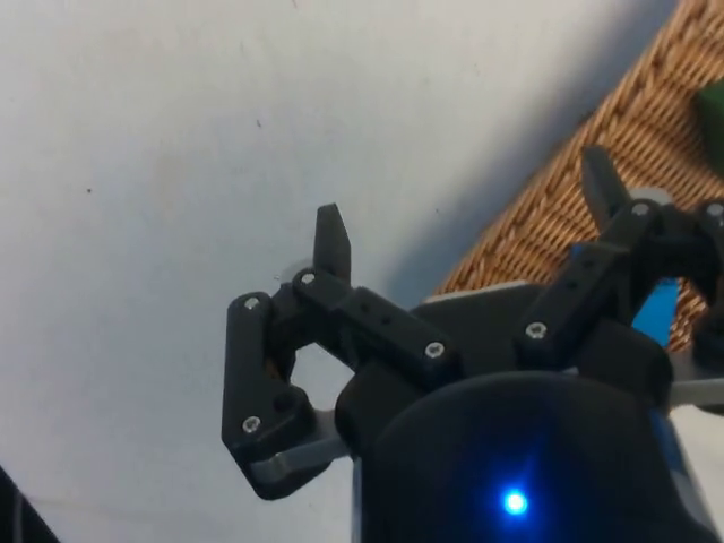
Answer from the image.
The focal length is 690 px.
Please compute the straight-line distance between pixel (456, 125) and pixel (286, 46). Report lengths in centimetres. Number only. 11
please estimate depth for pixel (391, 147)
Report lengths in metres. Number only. 0.41
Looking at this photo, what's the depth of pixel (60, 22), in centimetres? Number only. 36
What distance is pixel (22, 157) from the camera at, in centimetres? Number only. 40
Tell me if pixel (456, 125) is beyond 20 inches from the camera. No
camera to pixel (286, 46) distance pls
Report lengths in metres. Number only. 0.37
